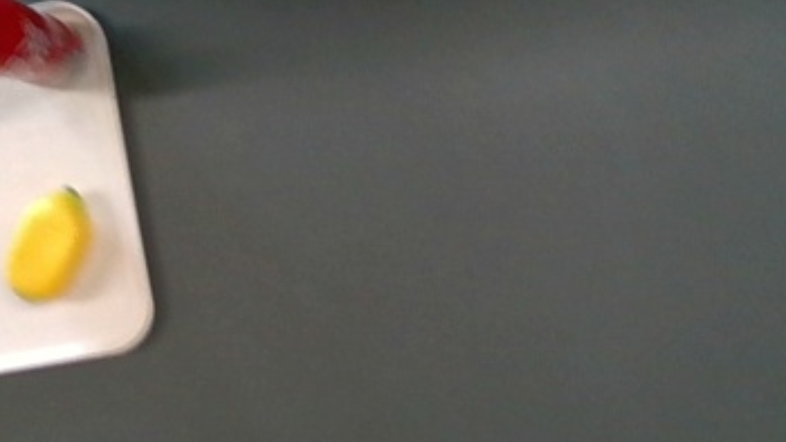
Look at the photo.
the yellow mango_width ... 0.05 metres
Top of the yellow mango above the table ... 0.04 metres
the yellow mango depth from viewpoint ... 0.62 metres
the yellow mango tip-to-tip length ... 0.08 metres
